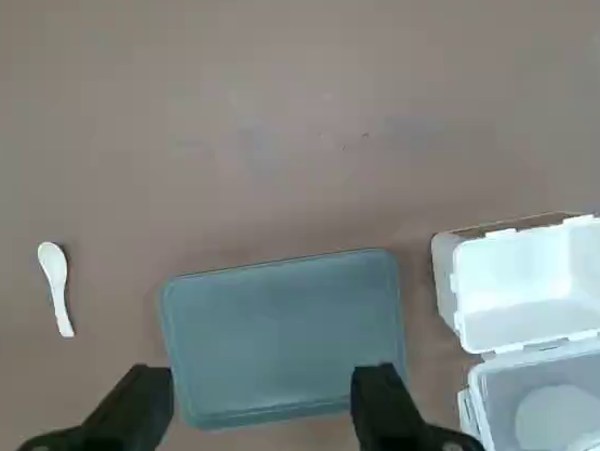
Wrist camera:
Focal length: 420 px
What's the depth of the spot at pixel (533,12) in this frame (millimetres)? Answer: 570 mm
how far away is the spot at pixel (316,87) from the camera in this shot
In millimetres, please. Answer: 574 mm
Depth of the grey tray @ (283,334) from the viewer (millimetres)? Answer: 621 mm
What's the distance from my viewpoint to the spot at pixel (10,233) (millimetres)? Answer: 589 mm
